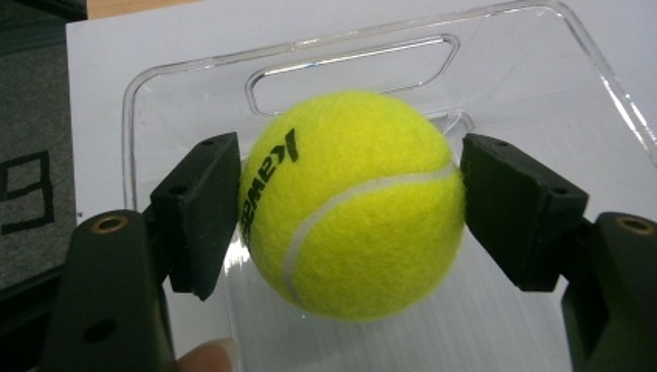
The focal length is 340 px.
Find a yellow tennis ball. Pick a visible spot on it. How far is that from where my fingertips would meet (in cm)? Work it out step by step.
Where the fingertips would meet: pixel (343, 171), depth ~ 10.8 cm
Yellow tennis ball: pixel (352, 206), depth ~ 6.6 cm
Ahead = object depth - fingertip depth = 6.6 - 10.8 = -4.2 cm
Right of the fingertips ~ 0.0 cm
Down from the fingertips ~ 0.9 cm
Distance = sqrt(ahead**2 + right**2 + down**2) = sqrt((-4.2)**2 + 0.0**2 + 0.9**2) = 4.3 cm
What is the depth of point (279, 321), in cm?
15.3
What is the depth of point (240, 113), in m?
0.15
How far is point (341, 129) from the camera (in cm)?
7.1
